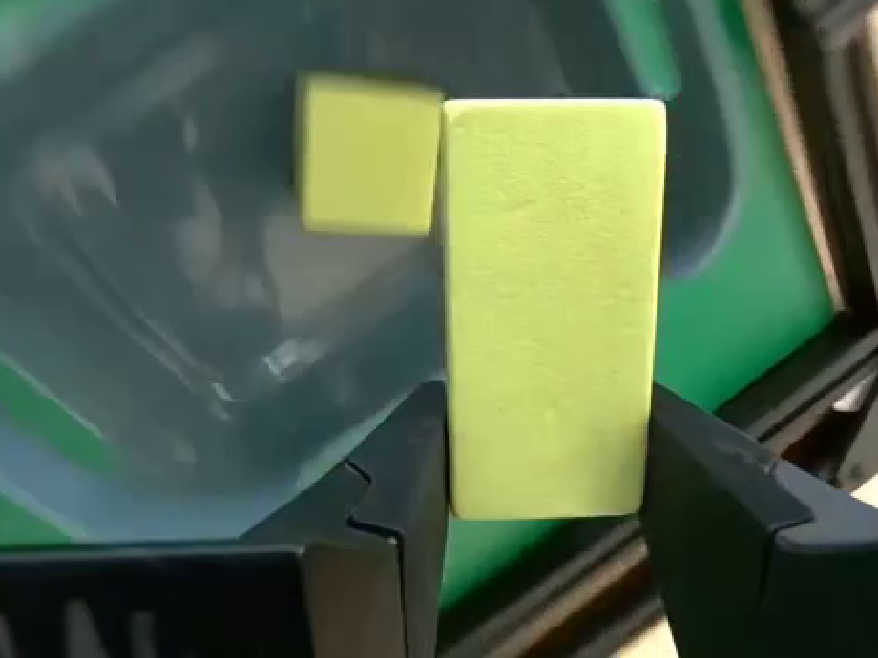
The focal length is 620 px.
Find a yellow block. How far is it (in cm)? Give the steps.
Location: (550, 161)
Edges: (554, 100), (554, 517)
Size in pixels = 517 − 100 = 417 px
Real size ≈ 5.9 cm
Distance from the camera = focal length × real size ÷ size in pixels = 620 × 5.9 ÷ 417 = 8.8 cm
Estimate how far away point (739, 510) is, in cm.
6.6
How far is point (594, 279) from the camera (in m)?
0.08
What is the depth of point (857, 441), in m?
0.27
